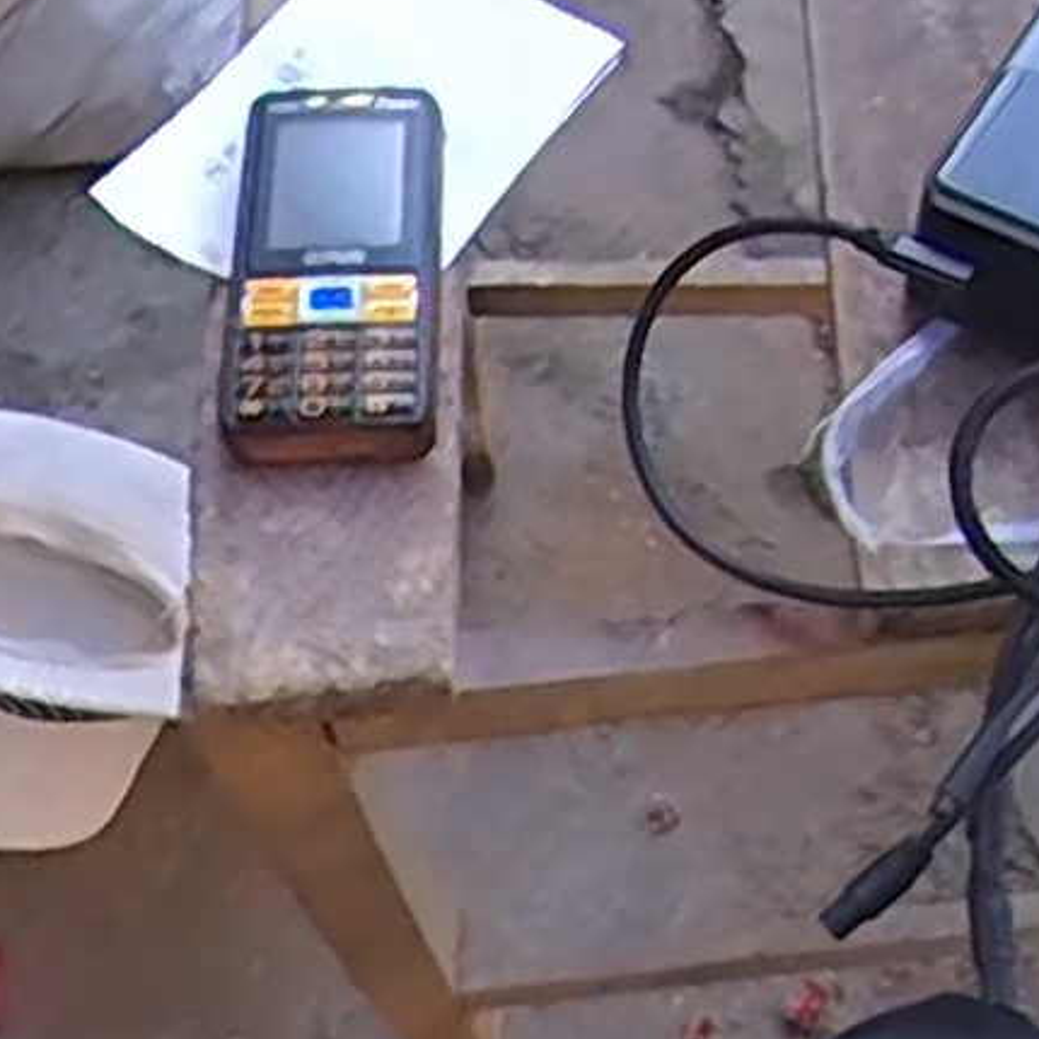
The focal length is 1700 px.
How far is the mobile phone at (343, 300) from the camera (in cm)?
48.7
